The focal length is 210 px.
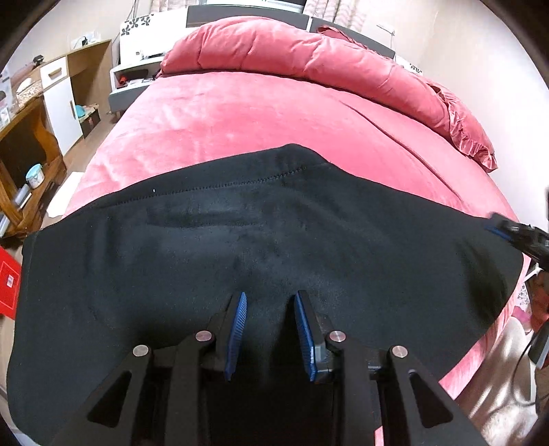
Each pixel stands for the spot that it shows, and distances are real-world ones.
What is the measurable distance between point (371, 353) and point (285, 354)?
5.0cm

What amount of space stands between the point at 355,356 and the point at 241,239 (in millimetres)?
98

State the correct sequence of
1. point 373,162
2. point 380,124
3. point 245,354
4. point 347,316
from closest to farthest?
point 245,354 < point 347,316 < point 373,162 < point 380,124

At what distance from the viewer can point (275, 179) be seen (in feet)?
0.570

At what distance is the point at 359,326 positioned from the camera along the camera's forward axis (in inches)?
4.57

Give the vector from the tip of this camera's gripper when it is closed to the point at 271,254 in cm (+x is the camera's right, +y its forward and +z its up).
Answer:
(0.1, 0.3, 2.5)

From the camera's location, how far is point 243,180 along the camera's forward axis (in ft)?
0.548

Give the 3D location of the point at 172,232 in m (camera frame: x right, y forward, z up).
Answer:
(-0.066, 0.132, 0.005)

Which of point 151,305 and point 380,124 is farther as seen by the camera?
point 380,124

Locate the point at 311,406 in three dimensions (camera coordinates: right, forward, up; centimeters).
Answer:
(2.2, 8.4, -8.9)

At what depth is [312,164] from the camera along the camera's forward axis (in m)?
0.185

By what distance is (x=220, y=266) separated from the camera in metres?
0.123

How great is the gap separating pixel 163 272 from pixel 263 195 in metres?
0.094

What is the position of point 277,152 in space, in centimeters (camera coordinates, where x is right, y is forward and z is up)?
(0.7, 18.8, 8.2)

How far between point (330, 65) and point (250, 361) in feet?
2.360

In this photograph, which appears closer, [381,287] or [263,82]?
[381,287]

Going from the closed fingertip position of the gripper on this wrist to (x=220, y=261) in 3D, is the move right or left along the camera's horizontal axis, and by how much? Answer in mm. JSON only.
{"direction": "left", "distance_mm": 29}

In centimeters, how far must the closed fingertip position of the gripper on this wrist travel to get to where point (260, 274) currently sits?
1.6

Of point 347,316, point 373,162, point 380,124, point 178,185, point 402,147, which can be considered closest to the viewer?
point 347,316

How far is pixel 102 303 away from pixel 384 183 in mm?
316

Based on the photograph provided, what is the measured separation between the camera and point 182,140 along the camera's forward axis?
0.233 m

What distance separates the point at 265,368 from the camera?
0.096 meters

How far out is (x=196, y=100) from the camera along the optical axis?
315 mm

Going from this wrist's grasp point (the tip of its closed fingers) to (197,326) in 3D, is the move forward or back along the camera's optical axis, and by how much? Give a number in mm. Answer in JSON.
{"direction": "back", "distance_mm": 28}

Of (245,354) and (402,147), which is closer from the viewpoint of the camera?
(245,354)

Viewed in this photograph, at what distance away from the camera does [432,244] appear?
17.0 centimetres

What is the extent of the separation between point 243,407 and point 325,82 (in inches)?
29.68
